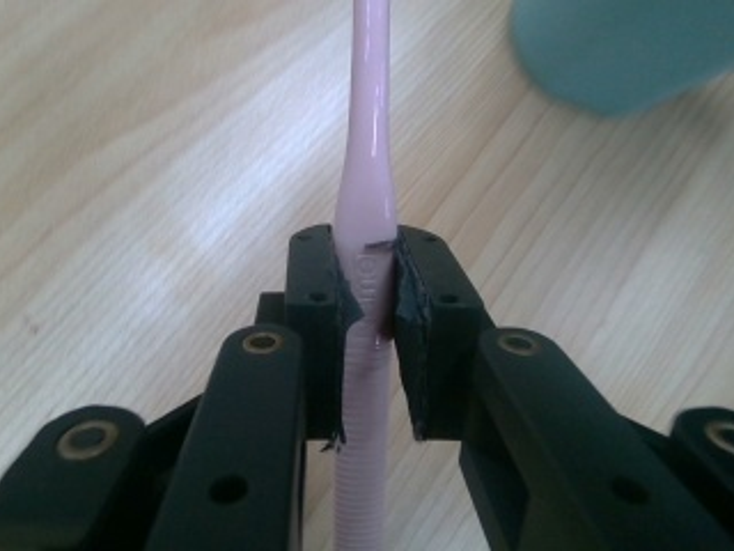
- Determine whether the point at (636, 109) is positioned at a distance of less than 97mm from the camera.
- No
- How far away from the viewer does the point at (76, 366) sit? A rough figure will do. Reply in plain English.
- The point at (76, 366) has a depth from the camera of 154mm.
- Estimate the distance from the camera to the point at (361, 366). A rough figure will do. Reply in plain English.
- Looking through the camera, the point at (361, 366) is about 96mm away.
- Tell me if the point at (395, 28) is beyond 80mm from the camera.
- Yes
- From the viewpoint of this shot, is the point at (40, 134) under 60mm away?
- No
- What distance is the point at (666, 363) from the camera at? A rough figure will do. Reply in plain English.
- By my estimate, the point at (666, 363) is 202mm from the camera.
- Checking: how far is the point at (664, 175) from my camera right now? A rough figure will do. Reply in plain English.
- The distance between the lens and the point at (664, 175) is 213mm.
